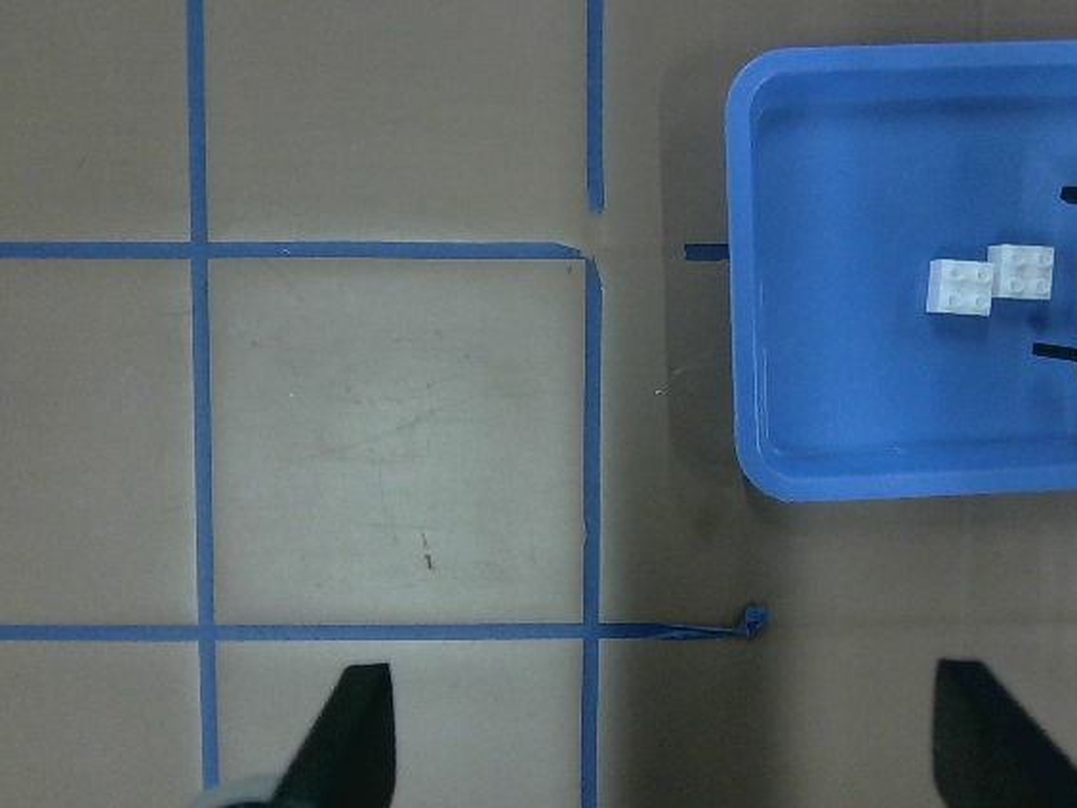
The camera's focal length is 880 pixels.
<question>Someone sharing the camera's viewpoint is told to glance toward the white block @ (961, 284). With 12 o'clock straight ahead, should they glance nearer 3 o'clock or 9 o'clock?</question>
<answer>3 o'clock</answer>
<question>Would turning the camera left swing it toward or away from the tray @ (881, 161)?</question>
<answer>away from</answer>
